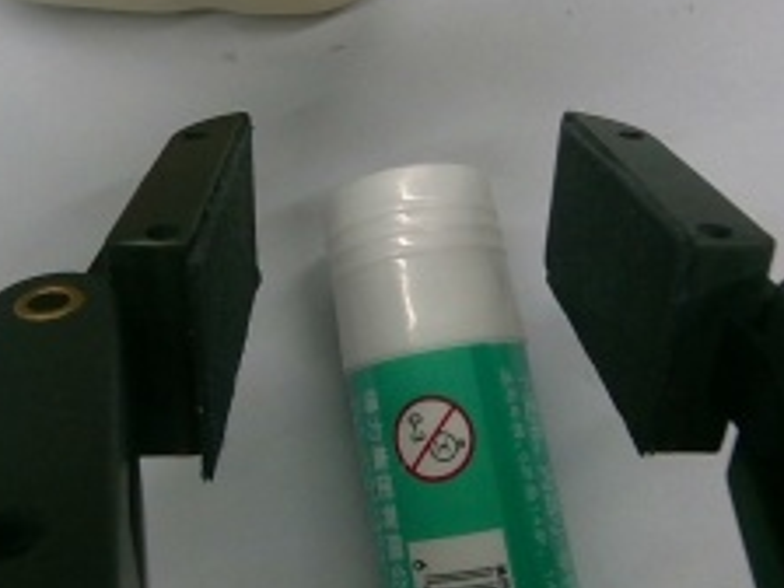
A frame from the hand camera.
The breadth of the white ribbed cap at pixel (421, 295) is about 2.3 cm.
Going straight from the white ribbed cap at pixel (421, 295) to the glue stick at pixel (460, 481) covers 2.3 cm.
